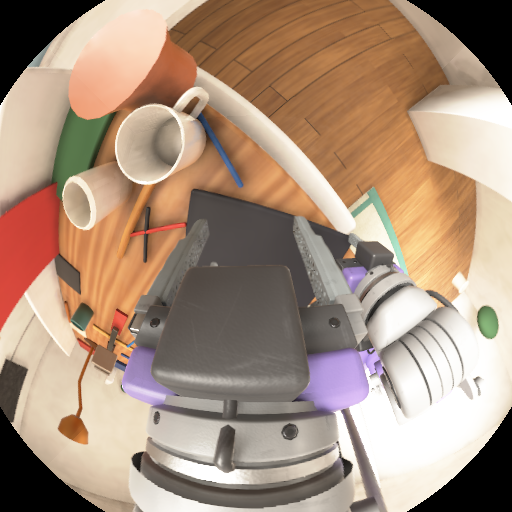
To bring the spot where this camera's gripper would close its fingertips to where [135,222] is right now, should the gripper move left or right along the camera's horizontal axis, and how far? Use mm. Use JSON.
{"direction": "left", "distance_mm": 216}

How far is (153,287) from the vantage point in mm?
88

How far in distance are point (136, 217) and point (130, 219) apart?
0.015 m

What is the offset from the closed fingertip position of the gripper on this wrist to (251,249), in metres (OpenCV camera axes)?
(-0.003, 0.018, 0.145)

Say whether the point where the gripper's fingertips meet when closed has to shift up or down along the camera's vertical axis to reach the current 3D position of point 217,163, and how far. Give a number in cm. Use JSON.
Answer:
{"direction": "up", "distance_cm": 10.7}

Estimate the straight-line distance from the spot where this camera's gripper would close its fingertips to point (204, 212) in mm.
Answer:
133

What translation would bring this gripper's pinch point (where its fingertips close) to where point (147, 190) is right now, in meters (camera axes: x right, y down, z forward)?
(-0.168, -0.076, 0.071)

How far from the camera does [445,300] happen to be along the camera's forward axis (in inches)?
3.45

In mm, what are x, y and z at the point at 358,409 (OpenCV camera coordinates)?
(402, 602, 434)

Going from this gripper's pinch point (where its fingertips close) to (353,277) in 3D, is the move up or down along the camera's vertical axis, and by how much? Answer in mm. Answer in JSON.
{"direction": "down", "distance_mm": 50}

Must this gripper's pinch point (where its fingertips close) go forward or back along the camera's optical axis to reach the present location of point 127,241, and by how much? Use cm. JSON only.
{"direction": "forward", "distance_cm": 13.0}

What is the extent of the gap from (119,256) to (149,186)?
0.189 meters

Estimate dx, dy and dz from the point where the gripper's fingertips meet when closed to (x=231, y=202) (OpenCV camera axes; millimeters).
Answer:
(-32, -52, 94)

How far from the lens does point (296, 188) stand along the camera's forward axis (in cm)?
26.1

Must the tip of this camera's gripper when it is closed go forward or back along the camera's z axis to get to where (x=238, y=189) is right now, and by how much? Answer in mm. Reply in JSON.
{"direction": "forward", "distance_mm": 95}

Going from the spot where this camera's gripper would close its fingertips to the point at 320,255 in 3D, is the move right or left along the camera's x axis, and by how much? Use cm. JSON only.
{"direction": "right", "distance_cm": 4.6}

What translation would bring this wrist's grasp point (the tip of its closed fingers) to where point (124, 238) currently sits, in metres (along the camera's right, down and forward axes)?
(-0.255, -0.006, 0.121)

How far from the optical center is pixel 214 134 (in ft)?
0.654

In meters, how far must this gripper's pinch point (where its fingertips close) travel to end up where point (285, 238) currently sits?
0.143
